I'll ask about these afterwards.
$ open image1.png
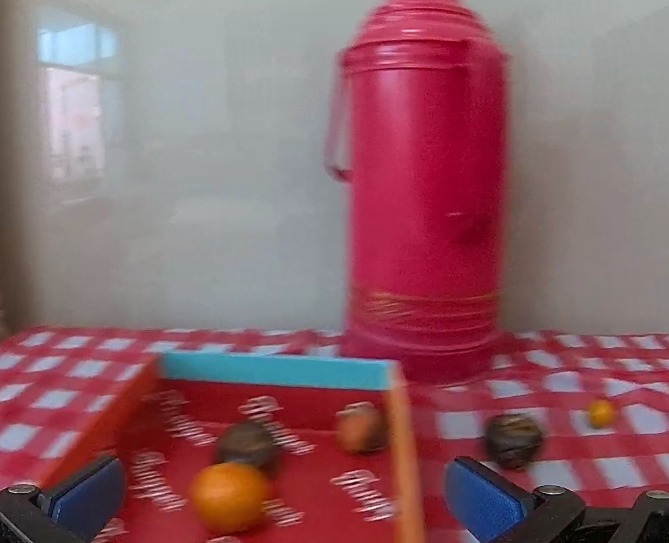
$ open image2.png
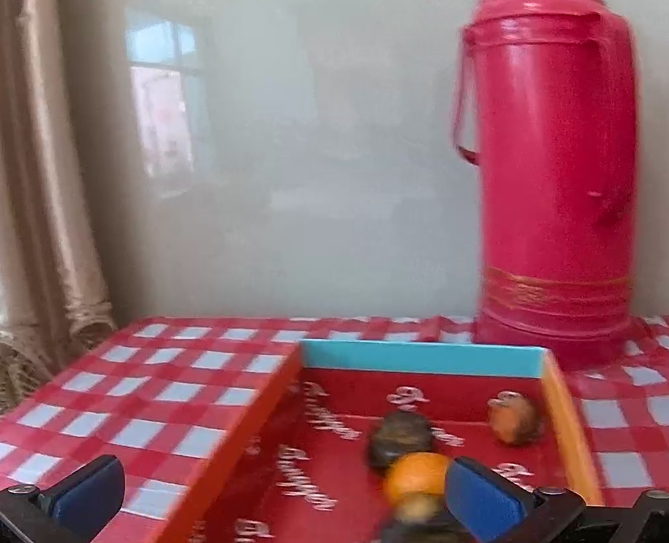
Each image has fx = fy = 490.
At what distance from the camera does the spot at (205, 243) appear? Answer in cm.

About 58.8 cm from the camera.

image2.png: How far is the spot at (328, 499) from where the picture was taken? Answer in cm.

Its depth is about 25.0 cm.

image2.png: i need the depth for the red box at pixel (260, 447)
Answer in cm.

The depth is 25.5 cm.

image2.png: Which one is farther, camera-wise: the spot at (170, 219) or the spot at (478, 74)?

the spot at (170, 219)

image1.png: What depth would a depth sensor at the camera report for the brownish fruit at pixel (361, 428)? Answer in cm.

30.4 cm or so.

